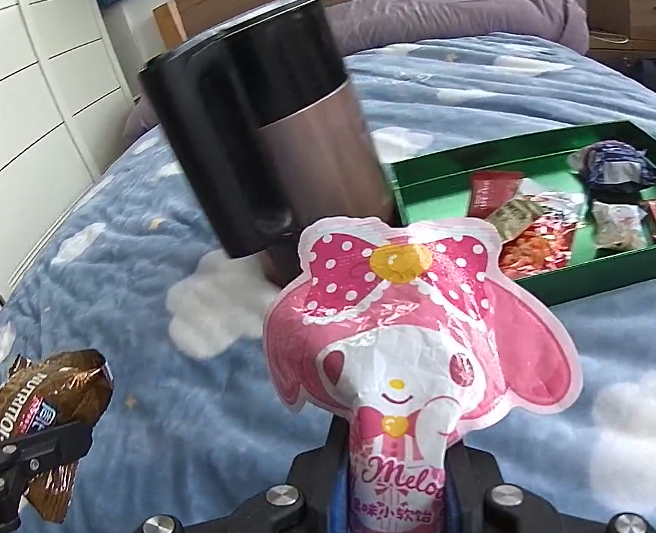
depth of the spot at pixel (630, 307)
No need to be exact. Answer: 22 centimeters
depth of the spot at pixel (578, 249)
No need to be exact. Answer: 29 centimeters
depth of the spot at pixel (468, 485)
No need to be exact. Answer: 7 centimeters
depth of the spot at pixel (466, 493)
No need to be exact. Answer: 7 centimeters
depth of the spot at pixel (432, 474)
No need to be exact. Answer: 8 centimeters
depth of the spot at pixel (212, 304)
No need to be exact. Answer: 38 centimeters
